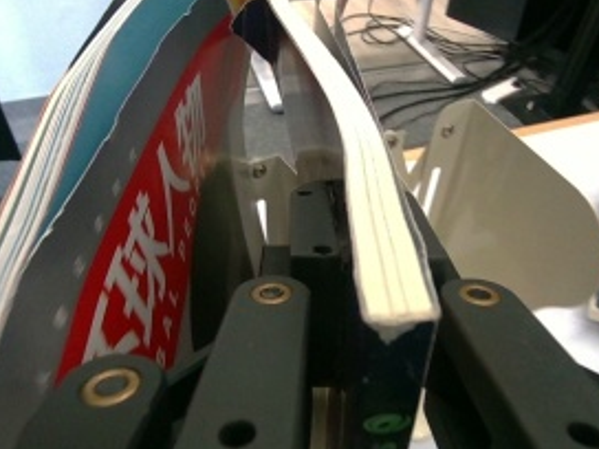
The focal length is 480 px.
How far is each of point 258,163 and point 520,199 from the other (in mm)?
158

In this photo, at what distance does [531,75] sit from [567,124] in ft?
5.273

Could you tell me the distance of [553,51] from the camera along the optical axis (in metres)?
1.804

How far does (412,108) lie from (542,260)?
1638mm

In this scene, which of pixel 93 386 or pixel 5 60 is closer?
pixel 93 386

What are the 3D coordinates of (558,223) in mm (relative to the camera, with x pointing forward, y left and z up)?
(258, -143, 1)

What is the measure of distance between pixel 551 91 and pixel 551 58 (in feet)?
0.609

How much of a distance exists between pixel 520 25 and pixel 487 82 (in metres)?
0.240

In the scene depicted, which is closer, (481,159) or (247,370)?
(247,370)

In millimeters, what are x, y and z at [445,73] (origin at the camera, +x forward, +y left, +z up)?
(1967, -612, 629)

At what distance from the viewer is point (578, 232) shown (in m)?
0.246

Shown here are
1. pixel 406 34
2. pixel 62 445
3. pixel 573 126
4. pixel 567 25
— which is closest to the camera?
pixel 62 445

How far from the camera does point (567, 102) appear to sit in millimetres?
1705

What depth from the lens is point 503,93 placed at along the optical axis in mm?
1882

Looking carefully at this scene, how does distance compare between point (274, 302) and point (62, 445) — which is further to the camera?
point (274, 302)

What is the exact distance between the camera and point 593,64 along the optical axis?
5.246ft

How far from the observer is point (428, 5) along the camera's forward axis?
2.036 meters

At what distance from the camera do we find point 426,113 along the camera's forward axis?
179.3 centimetres

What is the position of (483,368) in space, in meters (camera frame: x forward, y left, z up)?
(0.060, -0.023, -0.018)

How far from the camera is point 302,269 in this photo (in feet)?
0.277

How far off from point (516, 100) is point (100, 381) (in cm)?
205.2

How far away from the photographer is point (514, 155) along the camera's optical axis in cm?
27.8

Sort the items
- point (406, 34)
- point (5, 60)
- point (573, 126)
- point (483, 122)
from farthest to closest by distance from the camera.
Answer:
point (406, 34), point (5, 60), point (573, 126), point (483, 122)
